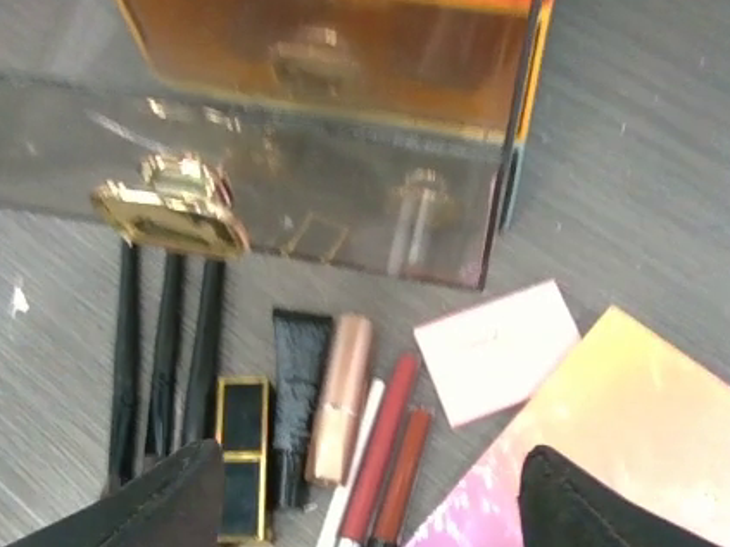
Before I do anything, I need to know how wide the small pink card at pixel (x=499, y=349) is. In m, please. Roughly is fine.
0.05 m.
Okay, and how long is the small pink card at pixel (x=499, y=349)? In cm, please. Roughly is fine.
7 cm.
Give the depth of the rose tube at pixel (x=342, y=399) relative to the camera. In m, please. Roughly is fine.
0.34 m.
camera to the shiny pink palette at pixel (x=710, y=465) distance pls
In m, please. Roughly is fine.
0.31 m.
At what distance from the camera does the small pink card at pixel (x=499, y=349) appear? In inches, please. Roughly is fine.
14 in.
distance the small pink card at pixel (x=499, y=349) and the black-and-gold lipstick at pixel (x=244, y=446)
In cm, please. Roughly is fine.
13 cm.
